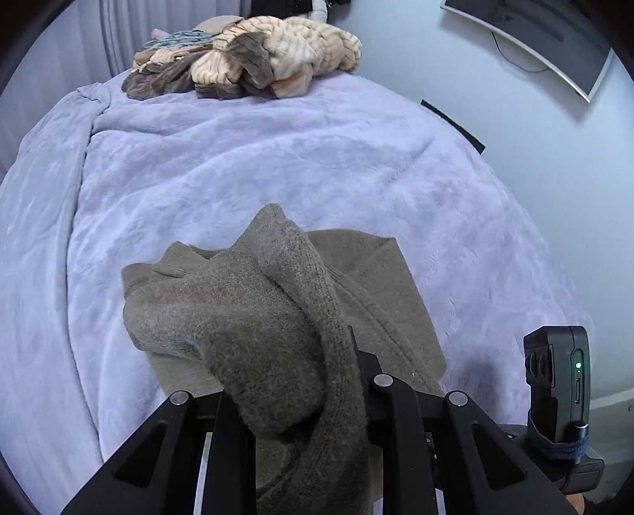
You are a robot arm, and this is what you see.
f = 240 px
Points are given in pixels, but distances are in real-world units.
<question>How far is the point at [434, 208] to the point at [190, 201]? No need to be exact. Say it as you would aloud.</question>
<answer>Thirty centimetres</answer>
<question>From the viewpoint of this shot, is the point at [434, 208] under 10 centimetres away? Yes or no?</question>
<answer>No</answer>
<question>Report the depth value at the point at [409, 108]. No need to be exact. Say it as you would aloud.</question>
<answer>Thirty-nine centimetres</answer>
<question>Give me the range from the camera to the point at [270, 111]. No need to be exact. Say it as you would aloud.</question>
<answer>Thirty-one centimetres</answer>
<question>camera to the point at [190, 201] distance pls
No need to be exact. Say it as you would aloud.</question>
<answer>Twenty-four centimetres</answer>
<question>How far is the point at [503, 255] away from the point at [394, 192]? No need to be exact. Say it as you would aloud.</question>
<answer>Seventeen centimetres</answer>
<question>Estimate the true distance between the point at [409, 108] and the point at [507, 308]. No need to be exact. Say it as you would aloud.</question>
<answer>Forty centimetres</answer>
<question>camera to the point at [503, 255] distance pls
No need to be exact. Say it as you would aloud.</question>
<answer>Twenty-five centimetres</answer>
